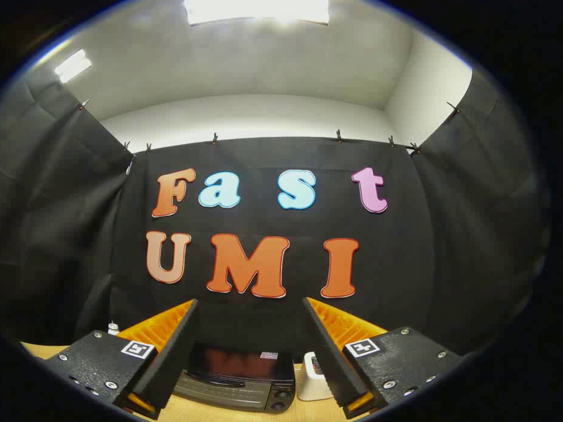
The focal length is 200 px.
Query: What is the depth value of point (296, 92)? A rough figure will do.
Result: 2.81 m.
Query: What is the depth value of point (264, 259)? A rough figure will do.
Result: 0.79 m.
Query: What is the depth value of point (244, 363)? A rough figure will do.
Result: 0.52 m.
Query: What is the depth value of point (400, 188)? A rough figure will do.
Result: 0.95 m.
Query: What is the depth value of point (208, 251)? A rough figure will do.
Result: 0.82 m.
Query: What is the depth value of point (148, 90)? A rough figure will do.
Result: 2.22 m.
